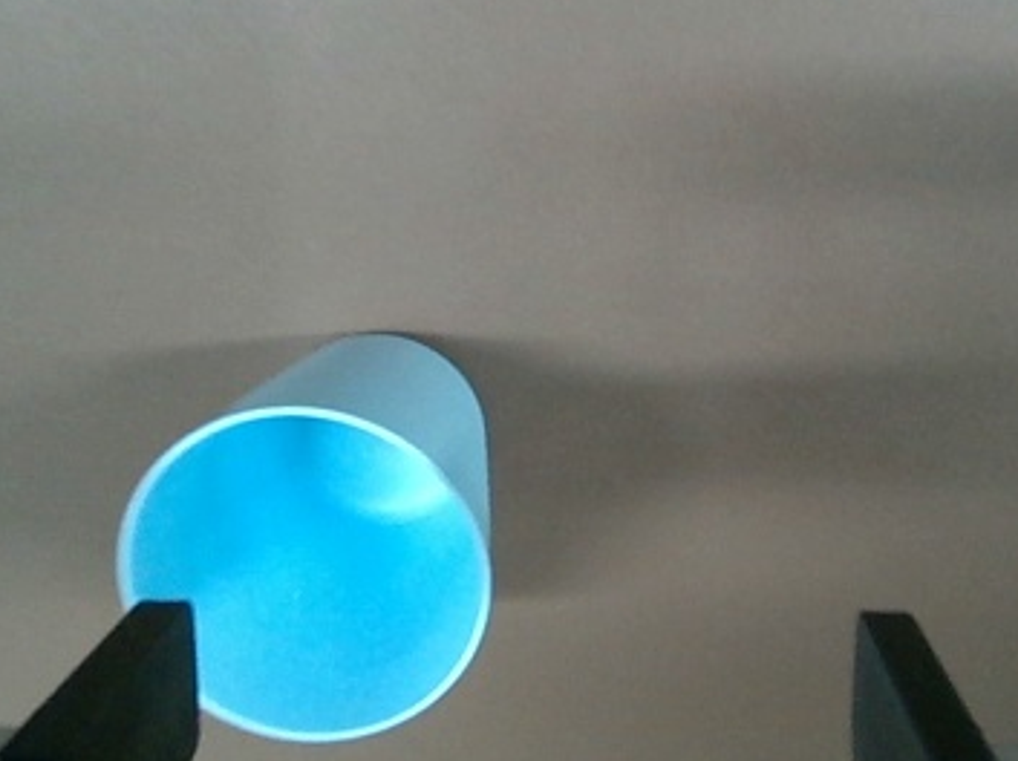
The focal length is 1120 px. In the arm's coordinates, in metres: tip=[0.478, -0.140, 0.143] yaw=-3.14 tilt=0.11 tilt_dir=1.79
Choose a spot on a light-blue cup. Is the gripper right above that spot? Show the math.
Light-blue cup: at (315, 523)
Where the gripper would land: (548, 372)
Offset right in the picture ≈ -0.063 m
Offset up in the picture ≈ -0.036 m
Picture right, in the arm's axes = (cos(yaw), sin(yaw)) = (cos(-3.14), sin(-3.14)) = (-1.000, -0.002)
Picture up, in the arm's axes = (-sin(yaw), cos(yaw)) = (0.002, -1.000)
Move = offset right × picture right + offset up × picture up = -0.063 × (-1.000, -0.002) + (-0.036) × (0.002, -1.000) = (0.063, 0.036) m
Target = tip + move = (0.478, -0.140) + (0.063, 0.036) = (0.541, -0.104) m
Distance to move = √(0.063² + 0.036²) = 0.073 m
Lined up (within 0.02 m)? 0.073 ≥ 0.02, so no
